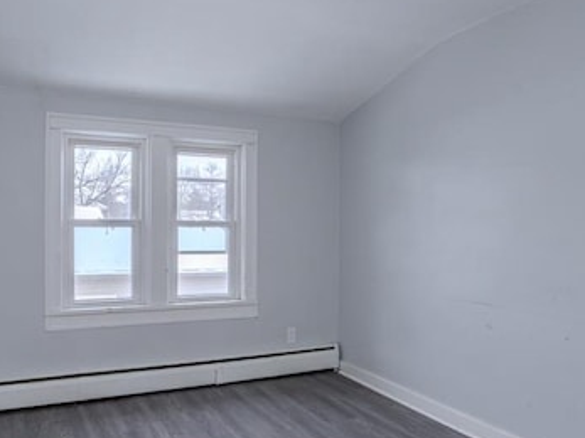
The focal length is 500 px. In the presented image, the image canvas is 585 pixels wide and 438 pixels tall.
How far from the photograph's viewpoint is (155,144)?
3.90 metres

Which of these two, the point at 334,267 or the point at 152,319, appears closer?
the point at 152,319

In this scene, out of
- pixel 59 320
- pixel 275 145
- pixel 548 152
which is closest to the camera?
pixel 548 152

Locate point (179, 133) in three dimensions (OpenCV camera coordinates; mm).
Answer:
(-918, -682, 3984)

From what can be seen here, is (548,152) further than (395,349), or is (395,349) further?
(395,349)

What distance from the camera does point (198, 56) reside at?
3278mm

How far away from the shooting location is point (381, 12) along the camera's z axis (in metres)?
3.09

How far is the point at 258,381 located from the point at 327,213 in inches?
62.7

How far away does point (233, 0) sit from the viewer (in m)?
2.80

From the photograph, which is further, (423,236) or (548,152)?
(423,236)

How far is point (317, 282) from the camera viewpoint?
15.0 ft

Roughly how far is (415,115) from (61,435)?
3.21 meters

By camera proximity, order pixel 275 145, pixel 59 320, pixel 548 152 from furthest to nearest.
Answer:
pixel 275 145
pixel 59 320
pixel 548 152

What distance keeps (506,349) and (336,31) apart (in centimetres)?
219

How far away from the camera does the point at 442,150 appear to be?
359cm

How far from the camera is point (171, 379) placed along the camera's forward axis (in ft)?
12.4

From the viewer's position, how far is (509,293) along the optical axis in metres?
3.11

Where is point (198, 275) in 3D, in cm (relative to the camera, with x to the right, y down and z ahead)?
(-80, 47, 416)

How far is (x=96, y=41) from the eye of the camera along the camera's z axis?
2956mm

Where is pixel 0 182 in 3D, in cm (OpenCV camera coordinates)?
(-203, -25, 331)

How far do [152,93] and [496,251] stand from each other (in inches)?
102

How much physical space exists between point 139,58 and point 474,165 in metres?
2.25

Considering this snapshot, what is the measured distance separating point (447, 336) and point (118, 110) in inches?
112
